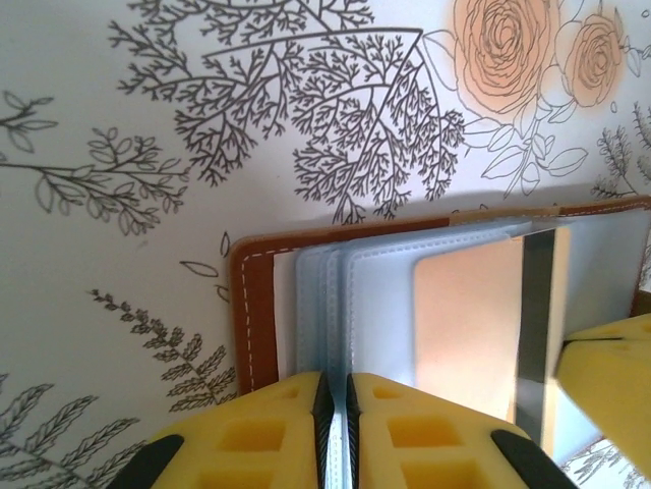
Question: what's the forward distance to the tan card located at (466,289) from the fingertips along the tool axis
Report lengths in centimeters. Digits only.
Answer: 1.8

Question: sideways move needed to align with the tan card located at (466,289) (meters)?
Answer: right: 0.034

